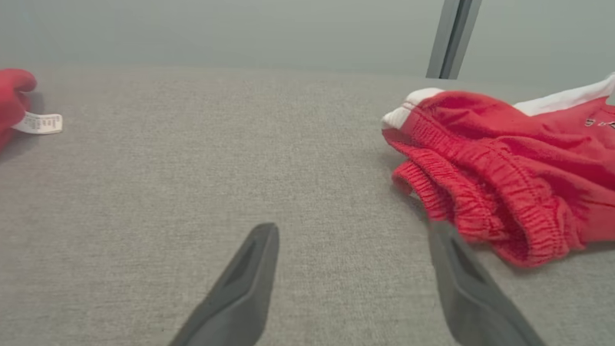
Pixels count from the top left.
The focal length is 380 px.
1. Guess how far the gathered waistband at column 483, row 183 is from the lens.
18.8cm
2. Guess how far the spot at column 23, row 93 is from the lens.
31.8cm
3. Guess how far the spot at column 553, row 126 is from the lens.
21.5cm
